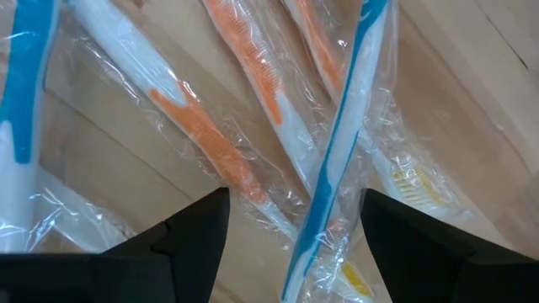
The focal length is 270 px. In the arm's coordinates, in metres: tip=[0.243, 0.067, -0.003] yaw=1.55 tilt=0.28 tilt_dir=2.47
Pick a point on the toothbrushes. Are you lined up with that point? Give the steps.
Toothbrushes: at (338, 160)
Spot straight below the gripper: (289, 191)
Offset right in the picture ≈ 0.014 m
Offset up in the picture ≈ 0.017 m
Picture right, in the arm's axes = (cos(yaw), sin(yaw)) = (cos(1.55), sin(1.55)) = (0.021, 1.000)
Picture up, in the arm's axes = (-sin(yaw), cos(yaw)) = (-1.000, 0.021)
Move = offset right · picture right + offset up · picture up = 0.014 · (0.021, 1.000) + 0.017 · (-1.000, 0.021) = (-0.017, 0.014) m
New position = tip + move = (0.243, 0.067) + (-0.017, 0.014) = (0.226, 0.081) m
Distance to move = √((-0.017)² + 0.014²) = 0.022 m
Lined up (within 0.02 m)? 0.022 ≥ 0.02, so no
